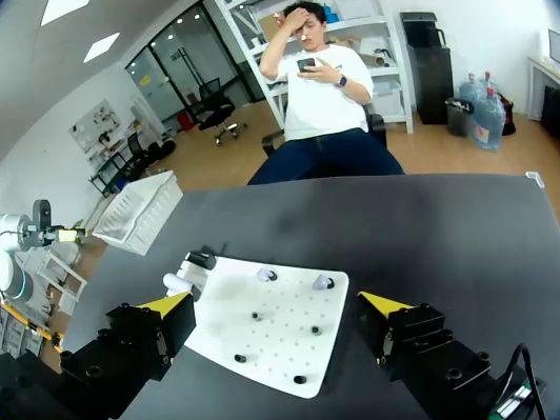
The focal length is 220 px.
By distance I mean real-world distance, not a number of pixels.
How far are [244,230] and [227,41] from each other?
155.73 inches

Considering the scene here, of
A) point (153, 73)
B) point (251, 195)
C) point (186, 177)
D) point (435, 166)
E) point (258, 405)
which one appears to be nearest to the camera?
point (258, 405)

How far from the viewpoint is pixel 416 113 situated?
1.77m

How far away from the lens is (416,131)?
158.9cm

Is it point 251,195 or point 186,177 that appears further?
point 186,177

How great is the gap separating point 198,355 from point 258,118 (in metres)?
3.28

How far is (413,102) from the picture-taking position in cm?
172.8

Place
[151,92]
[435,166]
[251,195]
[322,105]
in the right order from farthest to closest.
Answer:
[151,92]
[435,166]
[322,105]
[251,195]

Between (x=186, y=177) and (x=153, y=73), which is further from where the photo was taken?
(x=153, y=73)

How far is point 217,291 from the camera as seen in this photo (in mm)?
318

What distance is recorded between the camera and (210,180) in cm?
233.9

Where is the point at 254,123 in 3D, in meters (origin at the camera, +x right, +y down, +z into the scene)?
(-0.370, -1.240, 3.022)

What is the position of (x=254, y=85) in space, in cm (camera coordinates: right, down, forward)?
(-46.1, -221.5, 351.6)

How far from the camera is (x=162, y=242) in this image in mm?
487

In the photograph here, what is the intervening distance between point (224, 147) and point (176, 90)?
2.39 m

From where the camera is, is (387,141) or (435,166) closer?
(435,166)

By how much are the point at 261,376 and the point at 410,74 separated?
2.26 metres

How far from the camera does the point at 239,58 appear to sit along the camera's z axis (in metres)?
3.16

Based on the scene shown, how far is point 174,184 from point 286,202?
353mm

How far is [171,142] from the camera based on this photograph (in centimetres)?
387.4

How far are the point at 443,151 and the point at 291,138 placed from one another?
120.6 centimetres

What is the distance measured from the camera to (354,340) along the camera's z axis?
0.21m

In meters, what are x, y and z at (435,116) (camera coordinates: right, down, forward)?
(1.379, -0.858, 1.510)
